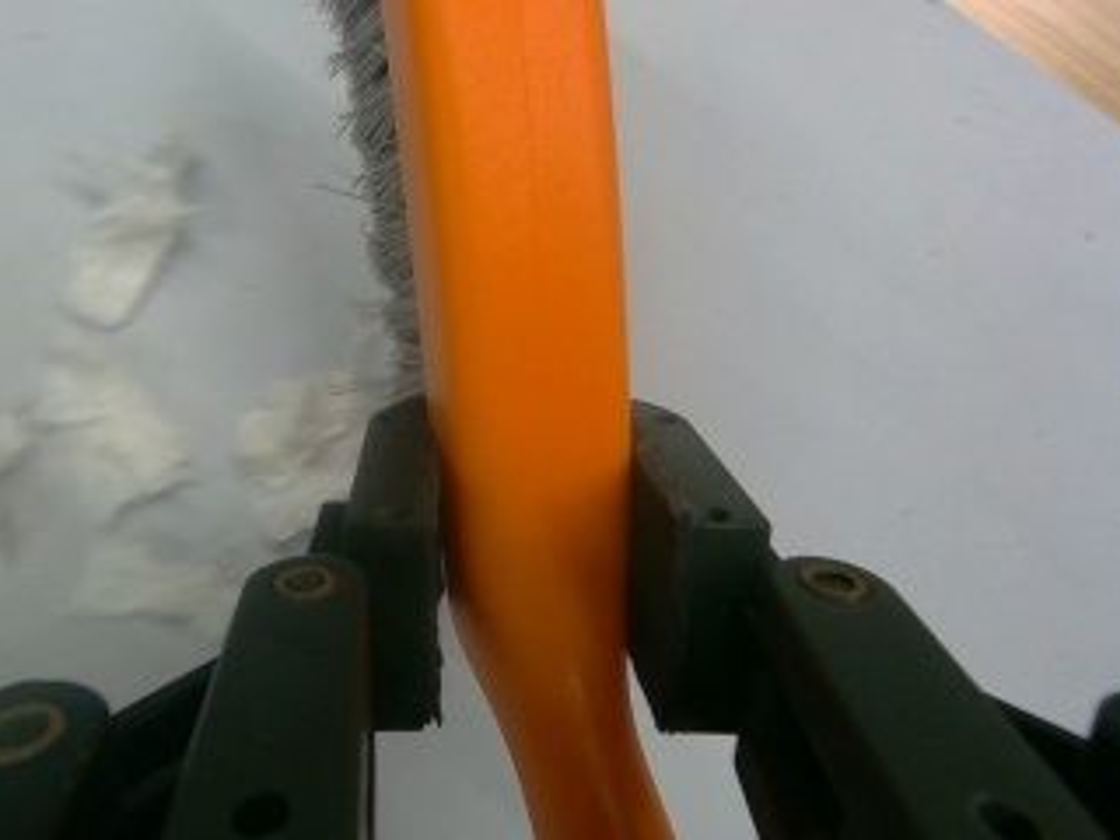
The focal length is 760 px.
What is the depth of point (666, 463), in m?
0.086
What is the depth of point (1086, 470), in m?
0.202
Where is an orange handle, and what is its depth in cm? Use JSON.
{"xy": [526, 351], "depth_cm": 8.3}
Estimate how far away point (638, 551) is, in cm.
8.6
